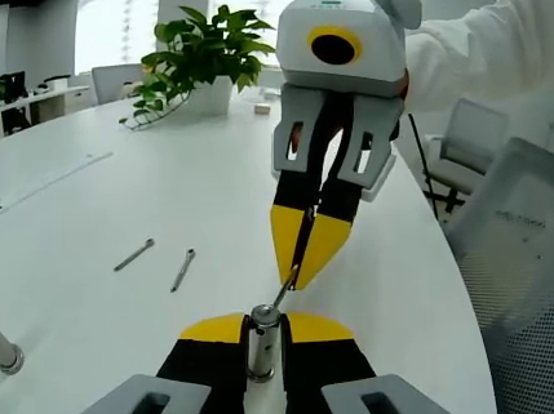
The depth of the surface at (450, 361) is 15.4 cm.
Along the camera's viewing axis, the surface at (88, 127) is 62.7 cm out.
The distance between the lens and the surface at (79, 342) is 13.6 cm.
Relative to the camera, the surface at (391, 119) sits at a depth of 15.0 cm.
Of the surface at (430, 236) and the surface at (118, 246), the camera is farther from the surface at (430, 236).
The picture puts the surface at (82, 92) at a depth of 224.3 cm.
